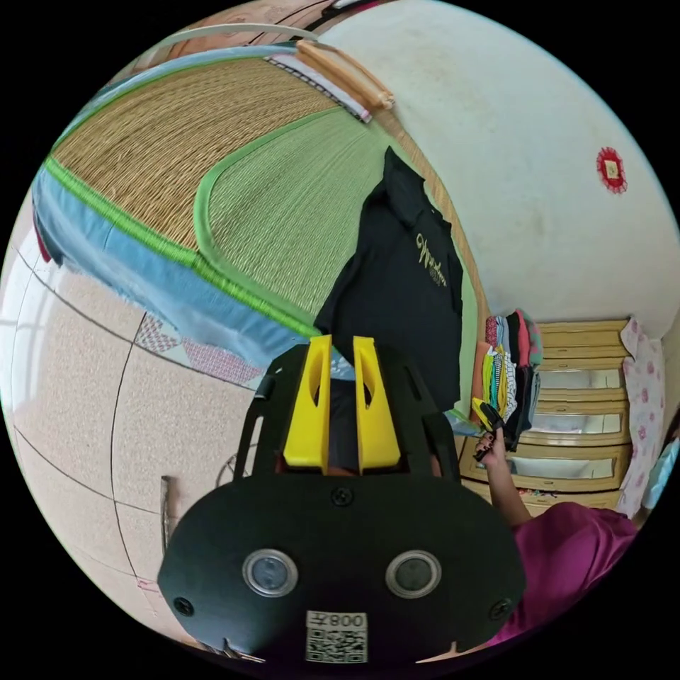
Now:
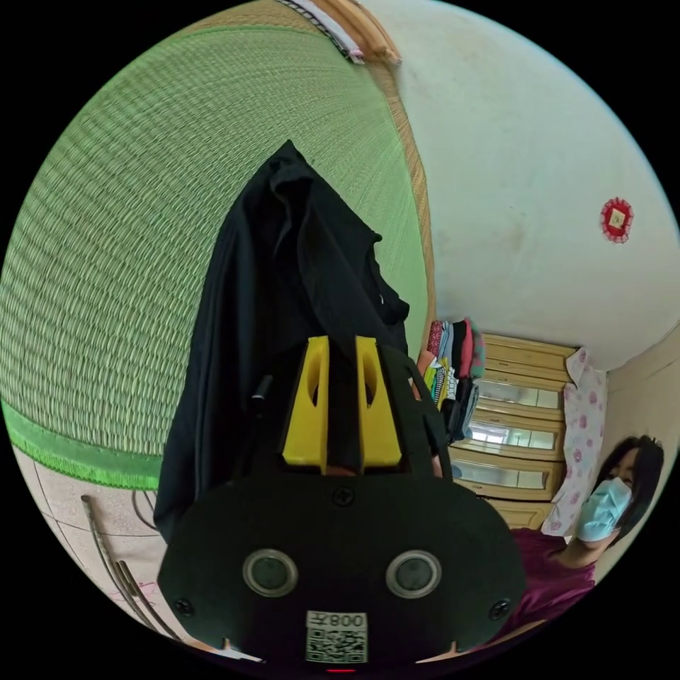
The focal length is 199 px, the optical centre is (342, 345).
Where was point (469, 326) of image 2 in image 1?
[521, 317]
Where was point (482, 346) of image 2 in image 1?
[536, 333]
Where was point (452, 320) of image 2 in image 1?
[505, 314]
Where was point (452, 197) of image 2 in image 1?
[473, 201]
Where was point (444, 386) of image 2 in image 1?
[503, 371]
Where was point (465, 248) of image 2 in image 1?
[498, 243]
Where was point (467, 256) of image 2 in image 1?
[503, 250]
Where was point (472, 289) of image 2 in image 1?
[516, 280]
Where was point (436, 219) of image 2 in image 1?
[466, 223]
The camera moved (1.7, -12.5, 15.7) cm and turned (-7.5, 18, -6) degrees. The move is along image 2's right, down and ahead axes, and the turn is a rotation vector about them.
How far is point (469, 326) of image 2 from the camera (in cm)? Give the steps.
Same point in image 1: (521, 317)
Lens distortion: too large to triangulate
Depth ≈ 133.2 cm
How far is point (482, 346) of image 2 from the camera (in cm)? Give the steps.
Same point in image 1: (536, 333)
Lens distortion: too large to triangulate
Depth ≈ 127.5 cm
